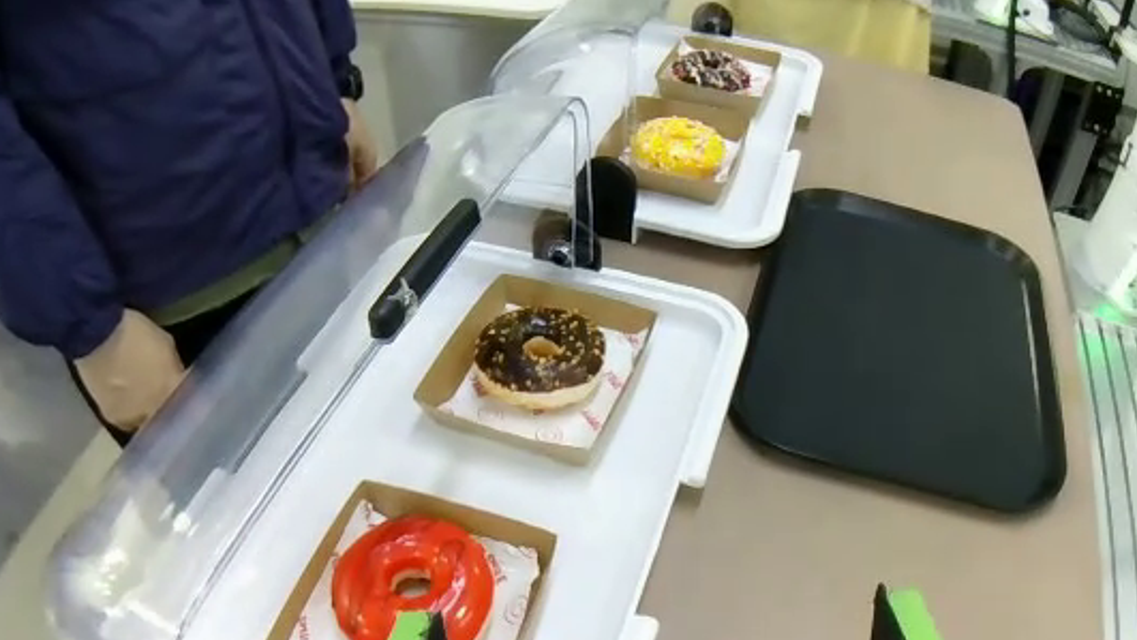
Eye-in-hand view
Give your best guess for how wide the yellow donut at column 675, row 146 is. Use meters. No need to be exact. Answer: 0.09 meters
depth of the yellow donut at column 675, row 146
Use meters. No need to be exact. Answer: 0.73 meters
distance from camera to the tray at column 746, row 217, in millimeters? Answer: 704 millimeters
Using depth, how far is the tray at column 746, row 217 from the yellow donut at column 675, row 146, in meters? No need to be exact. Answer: 0.10 meters
